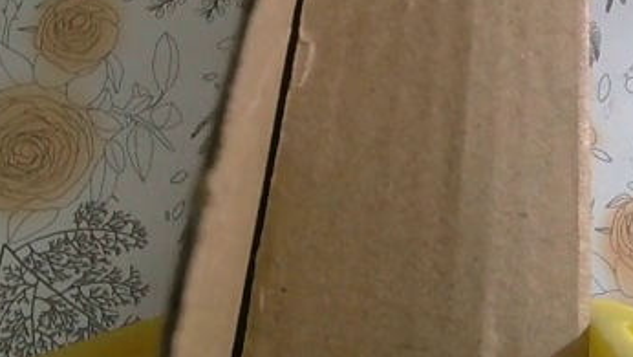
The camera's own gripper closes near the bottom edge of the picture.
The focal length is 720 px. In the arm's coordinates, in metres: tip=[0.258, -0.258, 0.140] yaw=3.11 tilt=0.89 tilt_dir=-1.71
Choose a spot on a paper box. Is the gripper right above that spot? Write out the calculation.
Paper box: pixel (430, 97)
Spot straight below the gripper: (394, 340)
Error right in the image ≈ 0.003 m
Error up in the image ≈ 0.029 m
Image right, in the arm's axes = (cos(yaw), sin(yaw)) = (cos(3.11), sin(3.11)) = (-1.000, 0.032)
Image up, in the arm's axes = (-sin(yaw), cos(yaw)) = (-0.032, -1.000)
Move = error right × image right + error up × image up = 0.003 × (-1.000, 0.032) + 0.029 × (-0.032, -1.000) = (-0.004, -0.029) m
Goal = tip + move = (0.258, -0.258) + (-0.004, -0.029) = (0.254, -0.287) m
Distance to move = √((-0.004)² + (-0.029)²) = 0.029 m
Lined up (within 0.02 m)? 0.029 ≥ 0.02, so no
